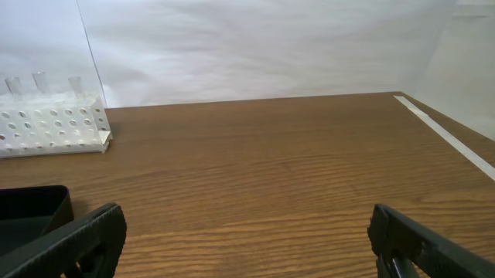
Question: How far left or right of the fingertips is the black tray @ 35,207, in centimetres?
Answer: 26.6 centimetres left

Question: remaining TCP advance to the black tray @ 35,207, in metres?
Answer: approximately 0.124 metres

